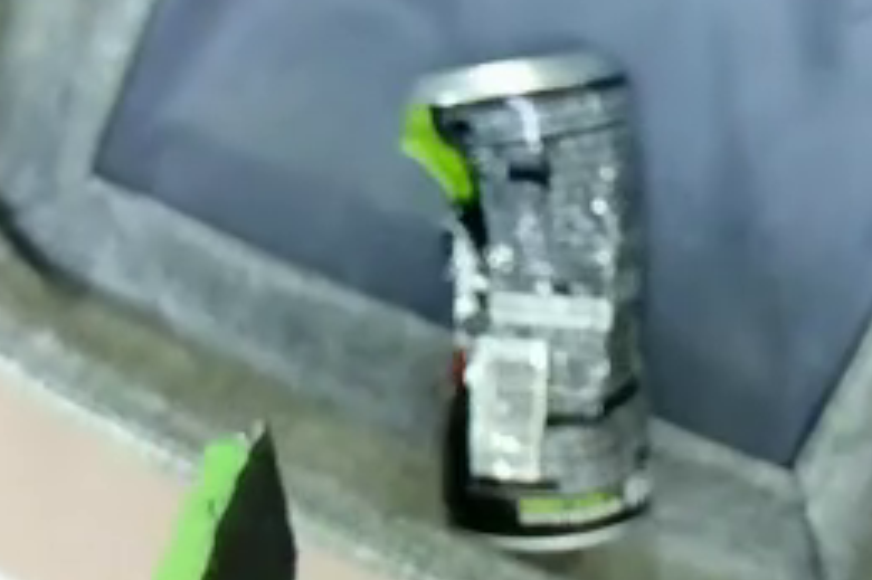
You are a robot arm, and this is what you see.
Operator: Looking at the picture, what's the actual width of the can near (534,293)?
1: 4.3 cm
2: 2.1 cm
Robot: 1
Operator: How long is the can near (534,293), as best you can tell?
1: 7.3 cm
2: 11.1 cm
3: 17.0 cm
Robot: 2
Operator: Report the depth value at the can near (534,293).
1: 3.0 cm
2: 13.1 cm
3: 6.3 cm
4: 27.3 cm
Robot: 4
